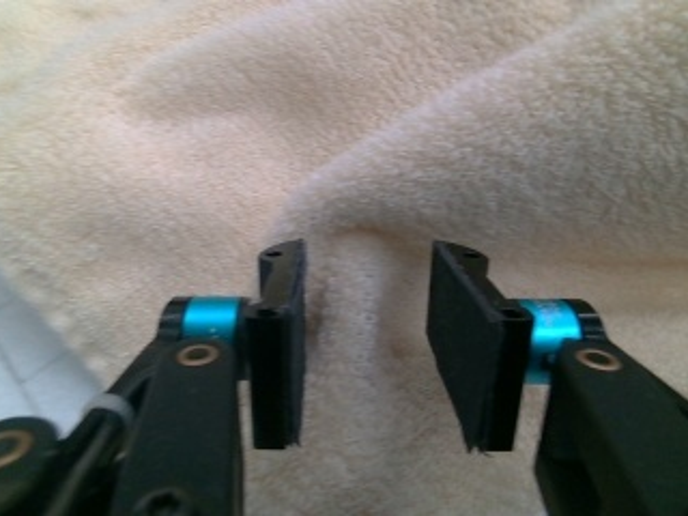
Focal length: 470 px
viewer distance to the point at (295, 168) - 0.137 m
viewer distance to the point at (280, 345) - 0.074 m
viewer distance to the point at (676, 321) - 0.124 m
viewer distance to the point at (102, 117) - 0.133 m
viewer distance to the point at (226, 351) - 0.070 m
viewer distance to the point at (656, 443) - 0.055 m
